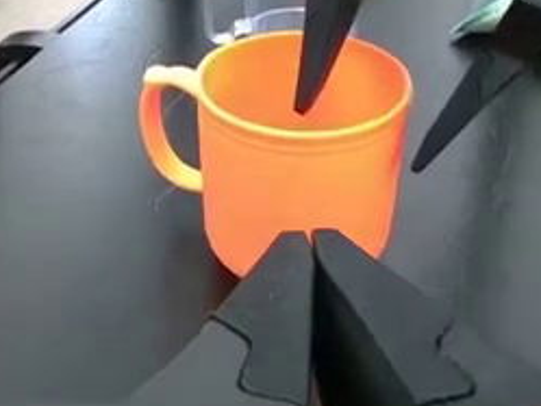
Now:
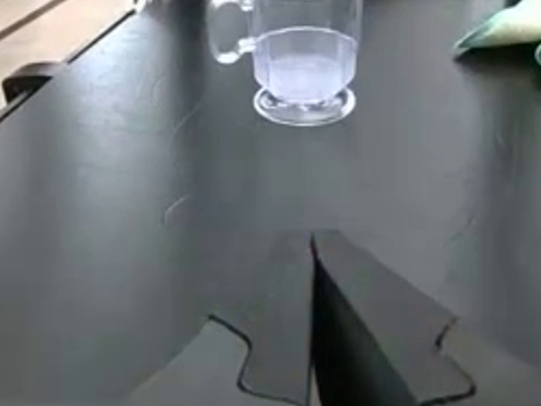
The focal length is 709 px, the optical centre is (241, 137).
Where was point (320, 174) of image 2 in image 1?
hidden
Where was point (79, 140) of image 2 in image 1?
[69, 117]
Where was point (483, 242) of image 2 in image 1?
[473, 243]
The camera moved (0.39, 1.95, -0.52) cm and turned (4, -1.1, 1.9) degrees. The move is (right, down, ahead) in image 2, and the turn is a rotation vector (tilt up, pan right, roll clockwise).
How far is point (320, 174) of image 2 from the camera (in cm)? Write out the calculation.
In image 1: hidden, so can't triangulate
Depth by eye ≈ 38.9 cm
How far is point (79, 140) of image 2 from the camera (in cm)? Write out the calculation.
In image 1: (69, 117)
Lens distortion: small
Corrected for the turn = (69, 117) rotated by (-4, 1.1, -1.9) degrees = (83, 172)
Shift in y = 172 - 140 = 32 px
Pixels from centre = 172 - 137 = 35 px
Depth = (focal length · move down - pixels from centre · move ahead) / shift = (709 · 1.95 - 35 · (-0.52)) / 32 = (1382.55 - (-18.2)) / 32 = 1400.75 / 32 = 43.8 cm
